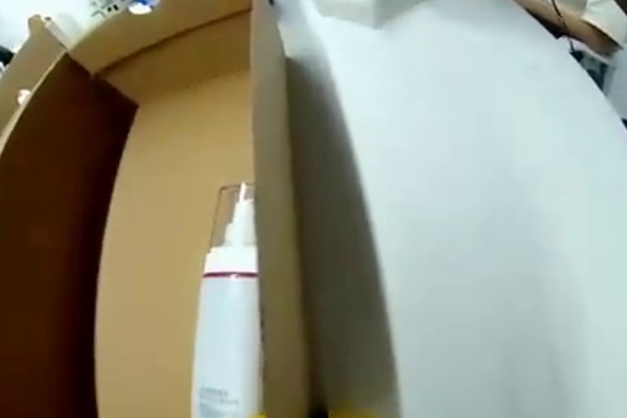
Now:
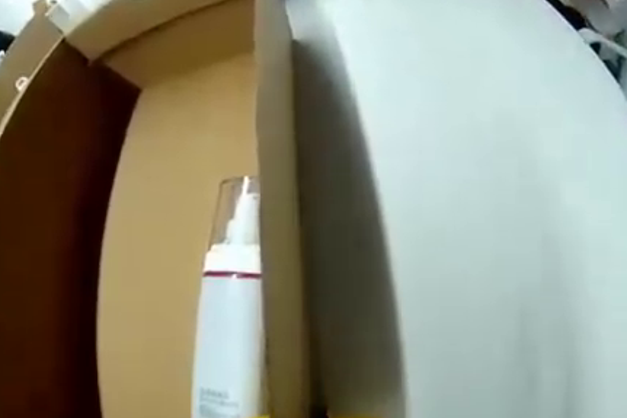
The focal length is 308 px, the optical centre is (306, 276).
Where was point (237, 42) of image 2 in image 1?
[233, 59]
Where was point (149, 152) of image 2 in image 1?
[146, 165]
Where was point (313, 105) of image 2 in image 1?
[305, 120]
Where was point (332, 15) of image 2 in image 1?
[323, 34]
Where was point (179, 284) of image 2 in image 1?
[179, 286]
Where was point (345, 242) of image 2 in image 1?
[338, 249]
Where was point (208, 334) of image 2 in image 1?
[206, 336]
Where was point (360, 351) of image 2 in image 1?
[354, 354]
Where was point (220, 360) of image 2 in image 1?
[217, 361]
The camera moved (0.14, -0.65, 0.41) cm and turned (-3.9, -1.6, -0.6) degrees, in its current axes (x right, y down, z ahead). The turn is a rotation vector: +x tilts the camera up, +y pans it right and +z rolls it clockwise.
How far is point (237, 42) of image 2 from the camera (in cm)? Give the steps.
Same point in image 1: (233, 59)
Lens distortion: too large to triangulate
Depth by eye ~ 16.6 cm
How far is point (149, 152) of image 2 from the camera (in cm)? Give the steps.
Same point in image 1: (146, 165)
Lens distortion: too large to triangulate
Depth by eye ~ 17.1 cm
